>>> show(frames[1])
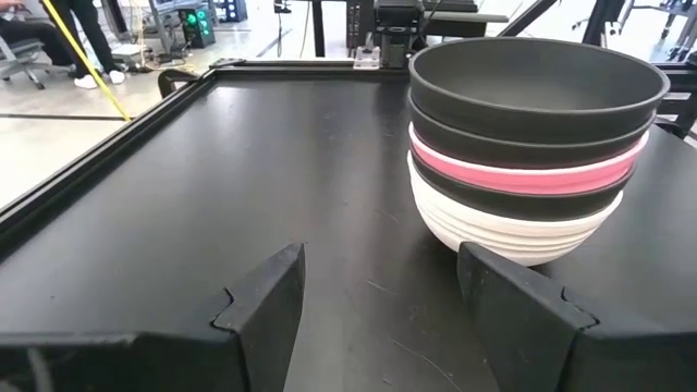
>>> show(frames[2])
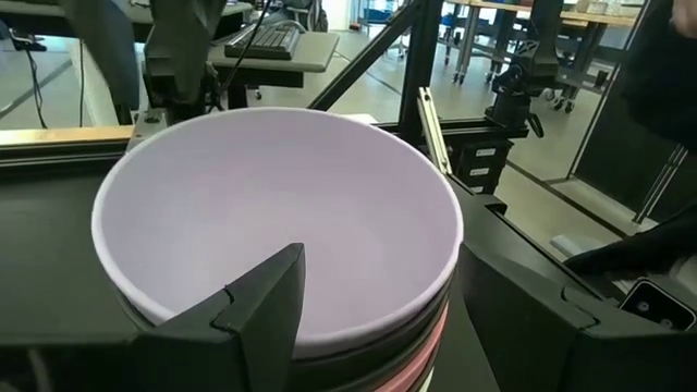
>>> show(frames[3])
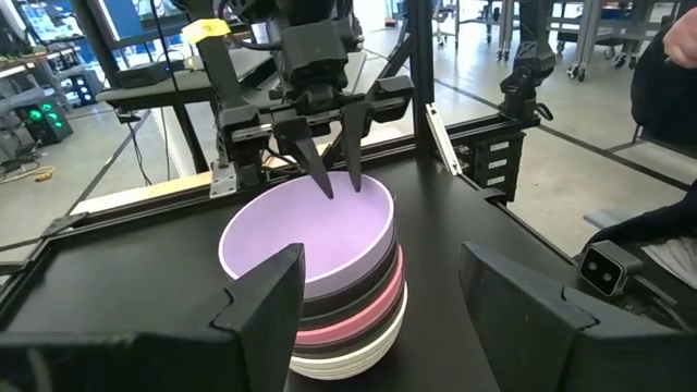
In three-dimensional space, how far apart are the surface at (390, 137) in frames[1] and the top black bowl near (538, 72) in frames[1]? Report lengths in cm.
21.9
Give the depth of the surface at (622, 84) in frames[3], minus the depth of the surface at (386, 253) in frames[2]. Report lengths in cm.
322.9
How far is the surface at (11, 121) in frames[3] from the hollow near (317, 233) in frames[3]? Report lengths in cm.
540.5
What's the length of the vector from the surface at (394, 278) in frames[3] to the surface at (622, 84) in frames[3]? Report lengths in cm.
426.3
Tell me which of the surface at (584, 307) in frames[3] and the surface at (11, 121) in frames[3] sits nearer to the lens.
surface at (584, 307) in frames[3]
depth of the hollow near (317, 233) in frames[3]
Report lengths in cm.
35.8
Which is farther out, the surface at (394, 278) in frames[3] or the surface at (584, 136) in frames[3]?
surface at (584, 136) in frames[3]
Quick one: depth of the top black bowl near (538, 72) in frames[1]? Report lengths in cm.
28.8
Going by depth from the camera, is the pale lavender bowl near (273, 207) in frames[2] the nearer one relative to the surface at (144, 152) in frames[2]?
No
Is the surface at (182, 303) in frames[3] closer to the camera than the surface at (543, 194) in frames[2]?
Yes
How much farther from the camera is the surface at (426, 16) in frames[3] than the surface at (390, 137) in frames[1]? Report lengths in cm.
13.0
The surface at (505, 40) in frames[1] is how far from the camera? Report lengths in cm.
28.8
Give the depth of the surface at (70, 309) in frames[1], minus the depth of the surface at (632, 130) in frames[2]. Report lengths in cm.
-199.5
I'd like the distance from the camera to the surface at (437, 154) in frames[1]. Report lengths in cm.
21.7
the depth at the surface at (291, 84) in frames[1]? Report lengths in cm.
67.6
